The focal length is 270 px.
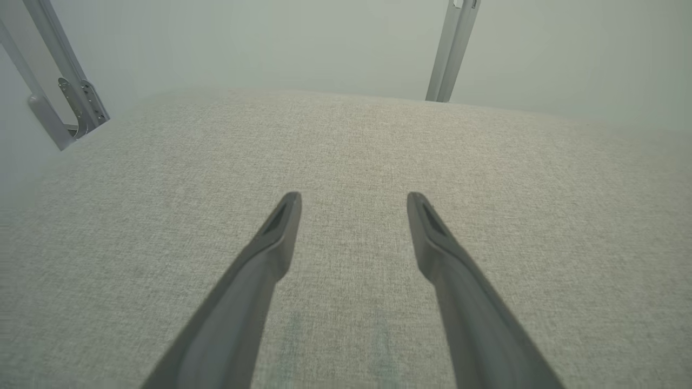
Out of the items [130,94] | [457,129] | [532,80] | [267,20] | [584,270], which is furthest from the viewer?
[130,94]

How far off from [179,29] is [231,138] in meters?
0.574

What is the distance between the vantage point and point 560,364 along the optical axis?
0.139 m

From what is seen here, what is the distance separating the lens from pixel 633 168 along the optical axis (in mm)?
276

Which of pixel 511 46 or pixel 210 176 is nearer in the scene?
pixel 210 176

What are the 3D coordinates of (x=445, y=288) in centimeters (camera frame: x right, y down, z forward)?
(2.7, 2.9, 7.2)

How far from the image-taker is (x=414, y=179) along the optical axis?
0.242 m

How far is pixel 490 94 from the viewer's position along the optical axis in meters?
0.717

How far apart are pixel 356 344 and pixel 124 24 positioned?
2.963 ft

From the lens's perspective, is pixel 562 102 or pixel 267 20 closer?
pixel 267 20

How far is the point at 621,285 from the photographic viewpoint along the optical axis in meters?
0.170

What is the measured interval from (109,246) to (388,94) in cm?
67.5

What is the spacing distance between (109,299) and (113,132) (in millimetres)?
241

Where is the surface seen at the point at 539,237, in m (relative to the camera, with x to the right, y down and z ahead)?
(0.147, 0.041, 0.197)

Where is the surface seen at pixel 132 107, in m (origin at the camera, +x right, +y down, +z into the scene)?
(-0.314, -0.113, 0.373)

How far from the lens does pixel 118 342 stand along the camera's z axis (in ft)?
0.449

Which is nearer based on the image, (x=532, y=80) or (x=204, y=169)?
(x=204, y=169)

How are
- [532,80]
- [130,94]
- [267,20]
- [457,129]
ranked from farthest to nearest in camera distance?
[130,94] > [532,80] > [267,20] > [457,129]

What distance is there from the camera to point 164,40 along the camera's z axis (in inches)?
25.96

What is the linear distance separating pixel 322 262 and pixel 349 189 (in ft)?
0.238

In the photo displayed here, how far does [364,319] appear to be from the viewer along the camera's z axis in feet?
0.502

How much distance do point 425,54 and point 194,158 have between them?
0.606m

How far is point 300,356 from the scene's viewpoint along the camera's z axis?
139 mm
